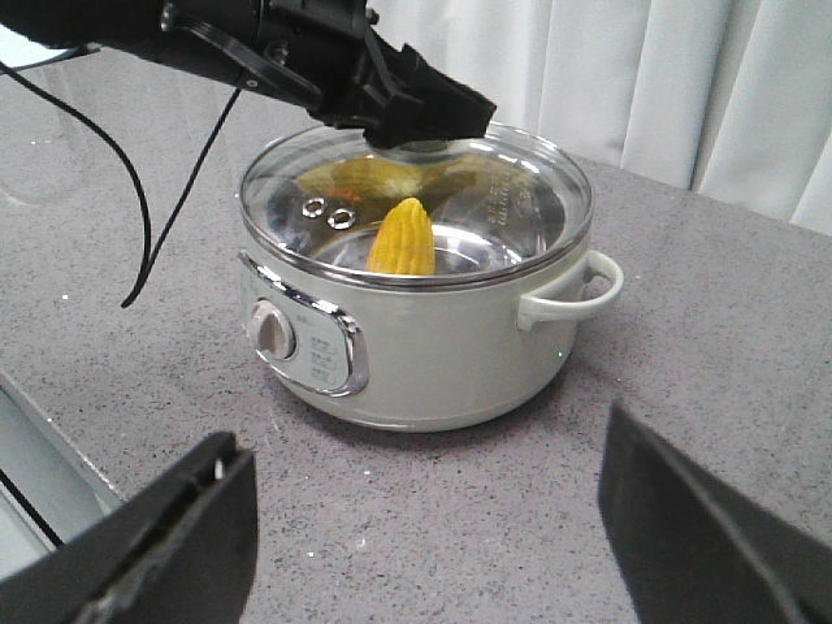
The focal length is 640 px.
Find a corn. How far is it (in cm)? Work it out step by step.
Location: (403, 247)
Edges: (376, 236), (432, 236)
Apparent size = 432 - 376 = 56 px
Actual size: about 4.2 cm
Depth = focal length * actual size / apparent size = 640 * 4.2 / 56 = 48.0 cm
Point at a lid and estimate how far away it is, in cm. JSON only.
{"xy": [313, 195], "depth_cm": 48.4}
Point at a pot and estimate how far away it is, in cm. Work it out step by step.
Location: (437, 351)
Edges: (242, 282), (622, 274)
Apparent size = sqrt((622 - 242)^2 + (282 - 274)^2) = 380 px
Actual size: about 23.3 cm
Depth = focal length * actual size / apparent size = 640 * 23.3 / 380 = 39.2 cm
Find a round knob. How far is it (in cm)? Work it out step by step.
Location: (269, 330)
Edges: (256, 303), (283, 358)
Apparent size = sqrt((283 - 256)^2 + (358 - 303)^2) = 61 px
Actual size: about 3.7 cm
Depth = focal length * actual size / apparent size = 640 * 3.7 / 61 = 38.8 cm
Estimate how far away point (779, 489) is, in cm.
40.8
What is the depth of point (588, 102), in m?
0.752
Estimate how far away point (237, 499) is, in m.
0.105
